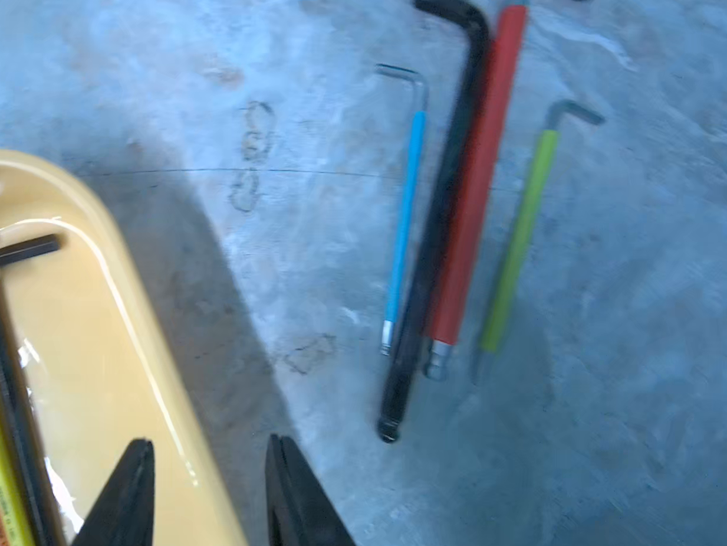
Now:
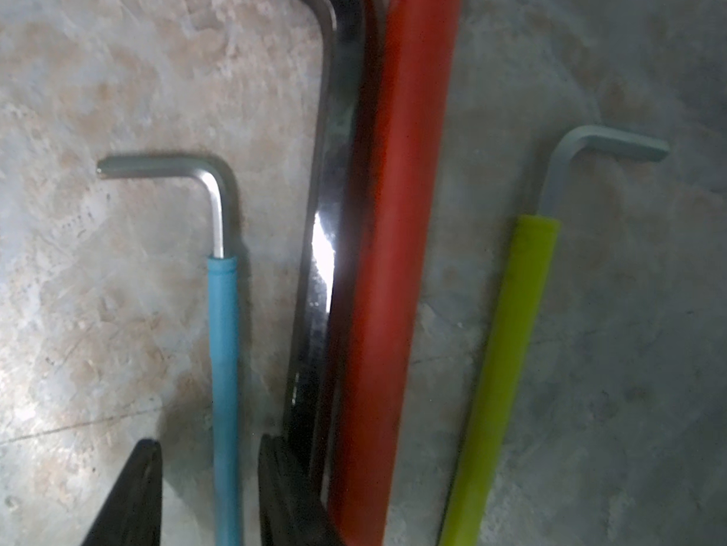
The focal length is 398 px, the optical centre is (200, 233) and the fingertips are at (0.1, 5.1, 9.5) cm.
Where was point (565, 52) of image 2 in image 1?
[562, 73]
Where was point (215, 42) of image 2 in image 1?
[426, 34]
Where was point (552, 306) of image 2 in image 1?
[553, 180]
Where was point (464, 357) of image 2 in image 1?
[514, 193]
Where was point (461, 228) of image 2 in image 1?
[516, 134]
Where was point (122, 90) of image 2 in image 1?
[390, 42]
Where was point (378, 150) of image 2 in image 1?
[485, 92]
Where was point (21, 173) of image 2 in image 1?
[346, 62]
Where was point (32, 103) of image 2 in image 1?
[355, 38]
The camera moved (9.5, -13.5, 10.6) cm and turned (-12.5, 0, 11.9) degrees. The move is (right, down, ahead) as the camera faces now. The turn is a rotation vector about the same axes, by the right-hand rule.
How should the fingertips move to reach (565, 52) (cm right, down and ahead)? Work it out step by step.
In image 1: (562, 73)
Lens distortion: small
With the camera's turn undone = (562, 73) rotated by (12.5, 0, -11.9) degrees = (559, -126)
Parallax in y = -126 - 52 = -178 px
Pixels from centre = -126 - 233 = -359 px
Depth = (focal length * move down - pixels from centre * move ahead) / parallax = (398 * (-13.5) - (-359) * 10.6) / (-178) = (-5373 - (-3805.4)) / (-178) = -1567.6 / (-178) = 8.8 cm
Right of the camera ~ 8.0 cm
Down from the camera ~ -3.7 cm
From the fingertips = (right, down, depth) - fingertips = (8.0, -3.7, 8.8) - (0.1, 5.1, 9.5) = (7.9, -8.8, -0.7) cm
If I closed now, would that point be between the fingertips? no
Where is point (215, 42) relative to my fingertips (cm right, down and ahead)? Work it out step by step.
In image 1: (426, 34)
Lens distortion: small
With the camera's turn undone = (426, 34) rotated by (12.5, 0, -11.9) degrees = (400, -143)
Parallax in x = 400 - 215 = 185 px
Pixels from centre = 400 - 200 = 200 px
Depth = (focal length * move right - pixels from centre * move ahead) / parallax = (398 * 9.5 - 200 * 10.6) / 185 = (3781 - 2120) / 185 = 1661 / 185 = 9.0 cm
Right of the camera ~ 0.3 cm
Down from the camera ~ -4.0 cm
From the fingertips = (right, down, depth) - fingertips = (0.3, -4.0, 9.0) - (0.1, 5.1, 9.5) = (0.2, -9.1, -0.5) cm
If I closed now, would that point be between the fingertips? no
